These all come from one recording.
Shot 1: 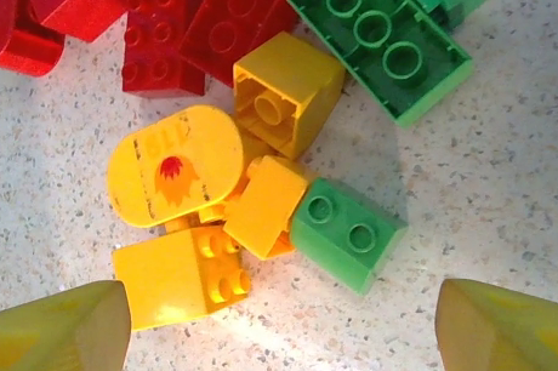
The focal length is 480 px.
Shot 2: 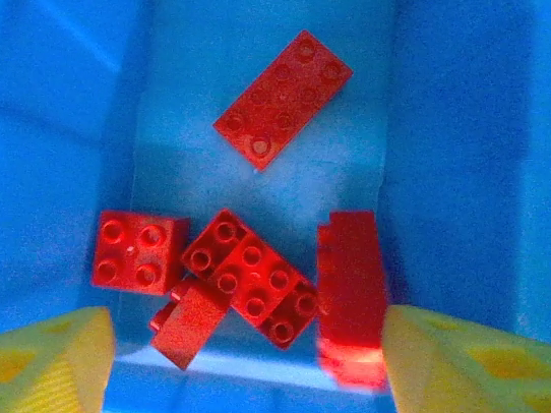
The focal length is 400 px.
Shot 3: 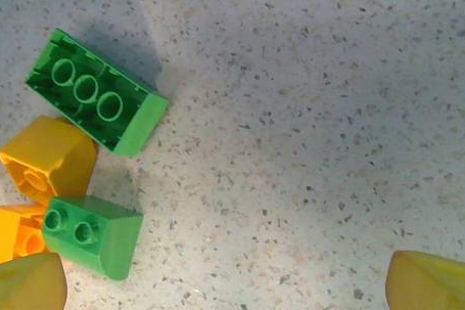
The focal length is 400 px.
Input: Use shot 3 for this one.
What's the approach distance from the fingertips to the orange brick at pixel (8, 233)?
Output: ~6.6 centimeters
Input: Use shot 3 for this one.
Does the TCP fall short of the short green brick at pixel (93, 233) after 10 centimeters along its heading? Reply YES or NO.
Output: NO
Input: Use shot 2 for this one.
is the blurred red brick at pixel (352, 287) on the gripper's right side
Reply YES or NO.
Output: YES
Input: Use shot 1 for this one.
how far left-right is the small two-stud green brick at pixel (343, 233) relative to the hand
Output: Right 2.1 centimeters
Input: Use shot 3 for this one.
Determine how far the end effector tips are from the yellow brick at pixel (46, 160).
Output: ~11.5 centimeters
